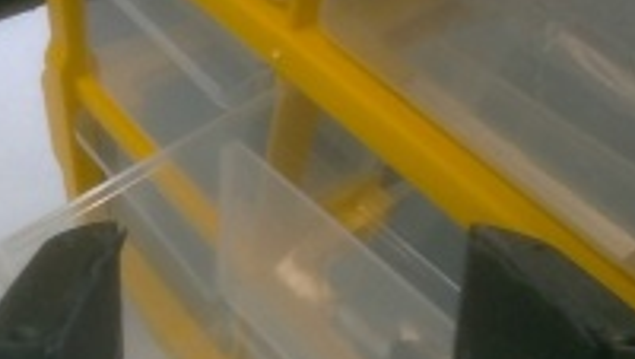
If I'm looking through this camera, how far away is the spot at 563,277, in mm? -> 87mm
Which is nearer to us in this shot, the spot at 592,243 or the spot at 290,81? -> the spot at 592,243
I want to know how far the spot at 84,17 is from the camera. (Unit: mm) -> 274mm
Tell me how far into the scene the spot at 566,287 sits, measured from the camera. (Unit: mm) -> 85mm
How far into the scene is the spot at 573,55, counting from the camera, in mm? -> 138mm
